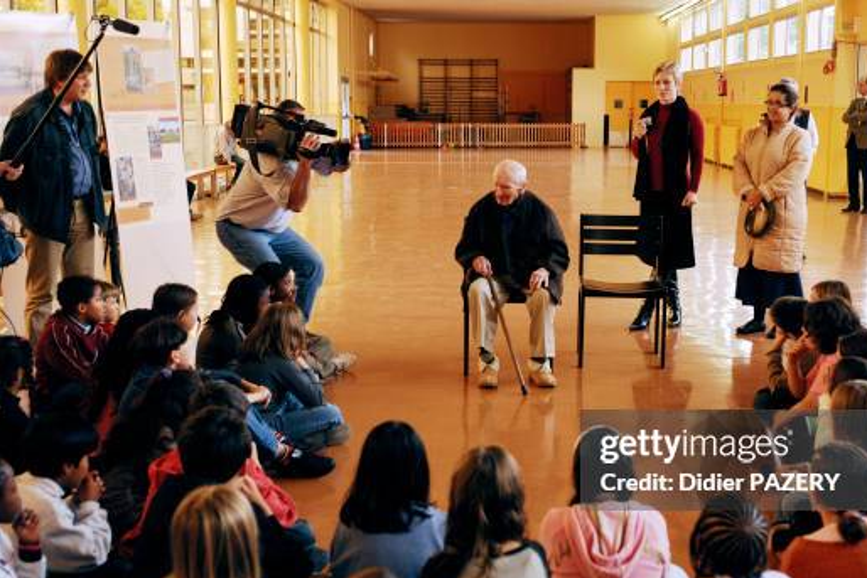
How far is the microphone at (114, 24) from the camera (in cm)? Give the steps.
Opposite edges: (94, 21), (138, 26)
True size across the view ≈ 22.7 cm
Apparent size = √((138 − 94)² + (26 − 21)²) = 44 px
Focal length ≈ 1090 px
Depth = focal length × true size ÷ apparent size = 1090 × 22.7 ÷ 44 = 562.3 cm
